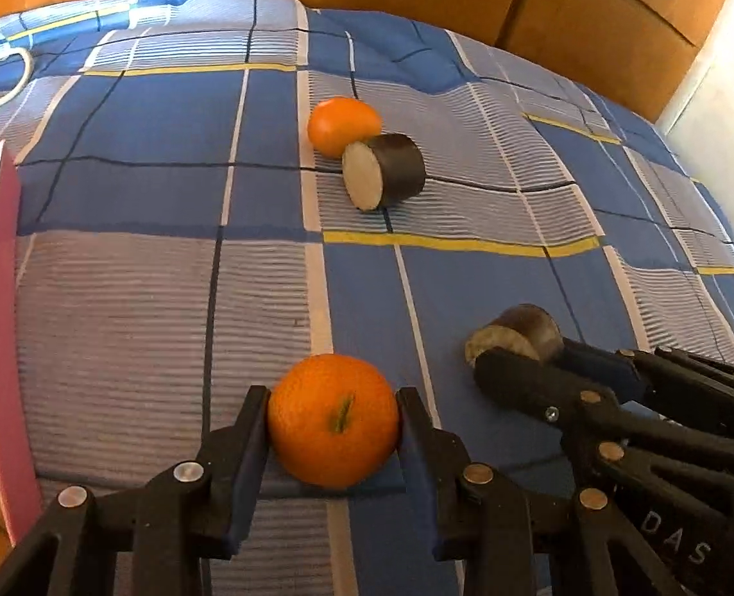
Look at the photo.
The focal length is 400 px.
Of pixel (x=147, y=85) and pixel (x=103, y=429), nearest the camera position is pixel (x=103, y=429).
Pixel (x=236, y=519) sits 6.7 cm from the camera.
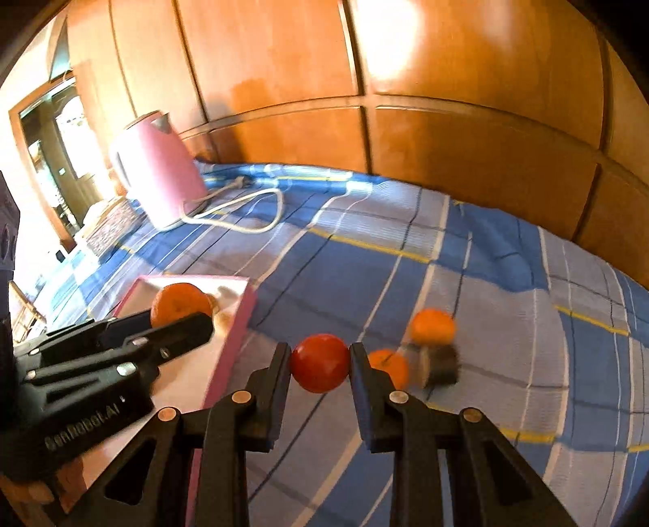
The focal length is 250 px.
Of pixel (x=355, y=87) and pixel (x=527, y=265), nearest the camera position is pixel (x=527, y=265).
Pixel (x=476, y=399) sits 15.9 cm from the camera.
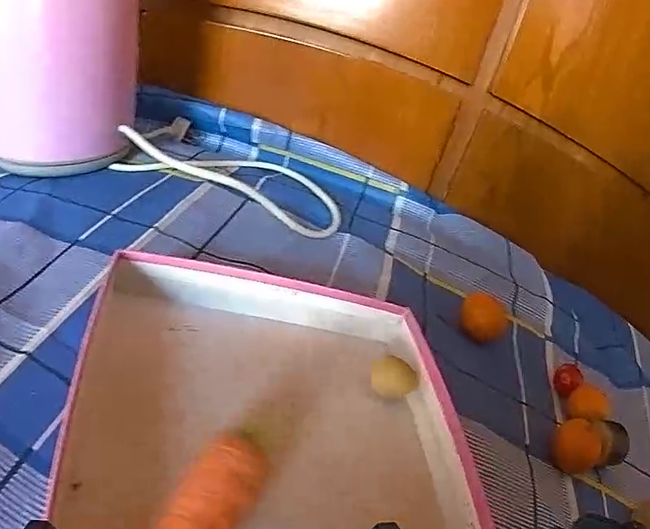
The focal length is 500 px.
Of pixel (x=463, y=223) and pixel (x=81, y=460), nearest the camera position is pixel (x=81, y=460).
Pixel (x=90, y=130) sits 39.3 cm from the camera.
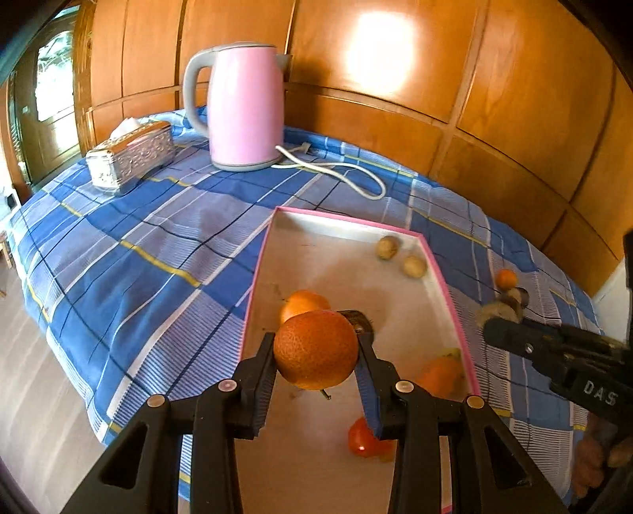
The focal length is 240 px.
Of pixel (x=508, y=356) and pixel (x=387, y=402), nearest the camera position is pixel (x=387, y=402).
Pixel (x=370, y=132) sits 45.6 cm from the camera.
